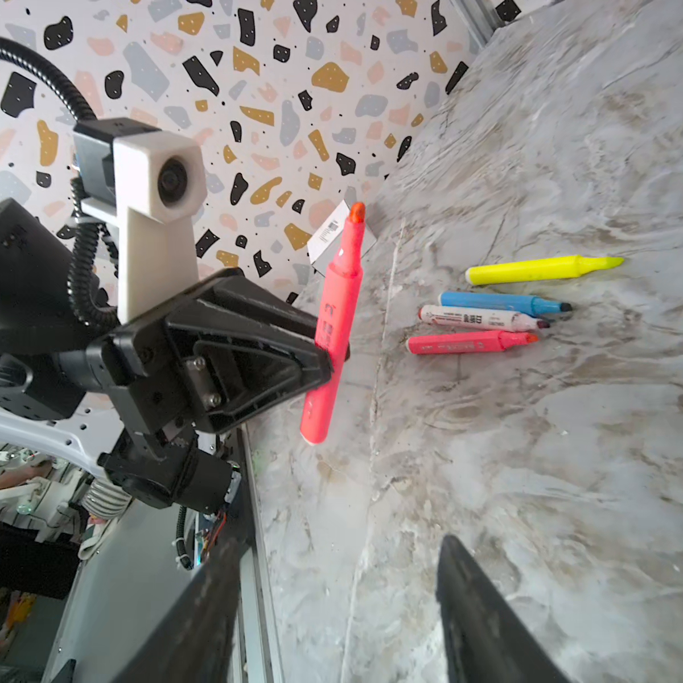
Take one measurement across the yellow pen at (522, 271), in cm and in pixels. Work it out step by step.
Physical span ≈ 11.7 cm
Opposite edges: (465, 277), (622, 261)
Apparent span = √((622 - 465)² + (277 - 261)²) = 158 px
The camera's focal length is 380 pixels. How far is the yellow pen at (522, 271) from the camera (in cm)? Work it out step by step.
Depth = focal length × physical span / apparent span = 380 × 11.7 / 158 = 28.1 cm
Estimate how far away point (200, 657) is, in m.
0.070
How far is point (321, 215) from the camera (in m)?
0.720
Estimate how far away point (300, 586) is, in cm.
32.6
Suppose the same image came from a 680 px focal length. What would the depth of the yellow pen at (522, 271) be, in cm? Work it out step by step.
Depth = focal length × physical span / apparent span = 680 × 11.7 / 158 = 50.4 cm
